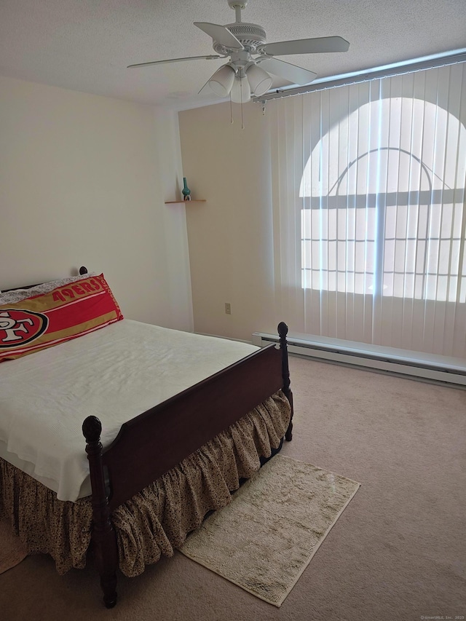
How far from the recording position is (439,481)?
7.71 ft

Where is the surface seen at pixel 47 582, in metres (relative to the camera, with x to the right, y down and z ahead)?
(-0.77, 1.14, 1.85)

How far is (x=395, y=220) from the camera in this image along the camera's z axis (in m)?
3.43

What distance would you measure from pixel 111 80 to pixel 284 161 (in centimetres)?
153

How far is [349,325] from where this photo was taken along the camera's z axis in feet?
12.6

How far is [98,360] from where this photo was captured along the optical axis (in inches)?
104

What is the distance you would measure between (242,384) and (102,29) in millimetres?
1989

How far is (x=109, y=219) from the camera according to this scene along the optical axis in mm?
3918

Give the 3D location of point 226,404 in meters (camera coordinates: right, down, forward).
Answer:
(-0.03, 0.47, 2.24)

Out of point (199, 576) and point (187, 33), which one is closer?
point (199, 576)

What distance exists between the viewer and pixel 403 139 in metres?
3.27

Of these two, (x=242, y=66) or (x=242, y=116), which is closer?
(x=242, y=66)

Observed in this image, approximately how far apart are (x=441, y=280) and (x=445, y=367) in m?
0.66

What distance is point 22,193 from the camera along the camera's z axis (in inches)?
128

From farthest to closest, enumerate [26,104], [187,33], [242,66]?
[26,104]
[187,33]
[242,66]

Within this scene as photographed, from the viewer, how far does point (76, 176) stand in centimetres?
362

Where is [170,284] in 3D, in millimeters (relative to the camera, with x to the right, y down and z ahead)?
(-647, -272, 4605)

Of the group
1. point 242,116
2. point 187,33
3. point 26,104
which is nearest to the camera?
point 187,33

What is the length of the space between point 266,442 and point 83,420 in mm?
1026

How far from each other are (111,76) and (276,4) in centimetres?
149

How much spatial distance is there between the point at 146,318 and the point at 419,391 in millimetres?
2549

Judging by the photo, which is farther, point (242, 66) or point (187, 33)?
point (187, 33)

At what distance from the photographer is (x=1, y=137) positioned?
122 inches
